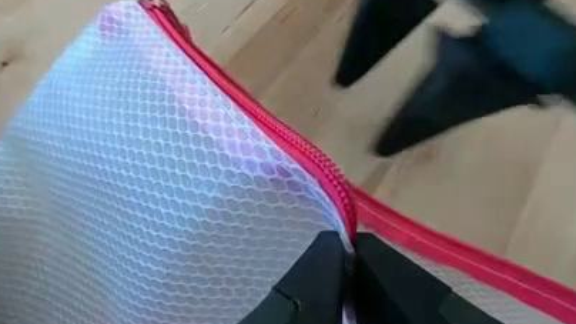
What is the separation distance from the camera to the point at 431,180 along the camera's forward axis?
29.0 cm

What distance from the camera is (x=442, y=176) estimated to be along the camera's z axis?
0.294m

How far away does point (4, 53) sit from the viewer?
24.9cm

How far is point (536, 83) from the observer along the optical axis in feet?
0.478

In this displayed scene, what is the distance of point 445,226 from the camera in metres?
0.281

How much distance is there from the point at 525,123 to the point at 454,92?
0.549 feet

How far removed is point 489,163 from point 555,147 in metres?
0.063

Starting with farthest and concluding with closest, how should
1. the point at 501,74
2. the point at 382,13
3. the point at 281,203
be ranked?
the point at 382,13 > the point at 501,74 > the point at 281,203

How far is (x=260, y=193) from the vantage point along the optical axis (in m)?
0.131

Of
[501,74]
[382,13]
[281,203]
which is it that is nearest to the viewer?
[281,203]

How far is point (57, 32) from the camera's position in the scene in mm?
261

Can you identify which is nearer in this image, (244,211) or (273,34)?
(244,211)

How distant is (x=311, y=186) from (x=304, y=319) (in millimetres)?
59

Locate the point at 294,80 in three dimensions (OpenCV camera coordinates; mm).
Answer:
(4, -51, 290)

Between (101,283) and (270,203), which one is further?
(101,283)

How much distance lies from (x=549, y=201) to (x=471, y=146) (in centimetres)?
6.8

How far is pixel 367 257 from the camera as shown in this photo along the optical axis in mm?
89

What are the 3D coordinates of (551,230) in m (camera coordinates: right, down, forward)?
(0.176, 0.046, 0.301)

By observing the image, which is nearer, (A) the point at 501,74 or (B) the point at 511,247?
(A) the point at 501,74

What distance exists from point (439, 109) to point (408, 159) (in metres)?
0.091

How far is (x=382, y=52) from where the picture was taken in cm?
26.7

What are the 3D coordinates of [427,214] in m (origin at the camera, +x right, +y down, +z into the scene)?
(0.086, 0.033, 0.280)

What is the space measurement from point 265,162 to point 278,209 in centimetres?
1.4
